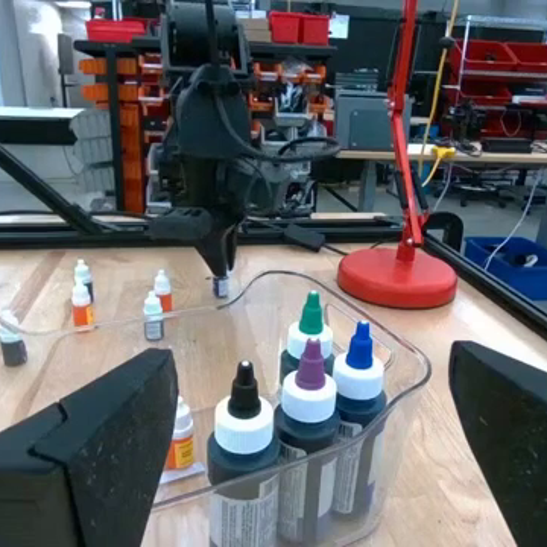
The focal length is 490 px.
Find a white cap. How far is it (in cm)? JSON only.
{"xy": [243, 433], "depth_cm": 22.1}
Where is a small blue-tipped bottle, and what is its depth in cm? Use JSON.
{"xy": [359, 366], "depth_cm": 26.7}
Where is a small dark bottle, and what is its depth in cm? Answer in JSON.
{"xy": [307, 423], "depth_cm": 24.5}
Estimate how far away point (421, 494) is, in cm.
31.3
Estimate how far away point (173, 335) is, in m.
0.494
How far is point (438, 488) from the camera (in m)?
0.318
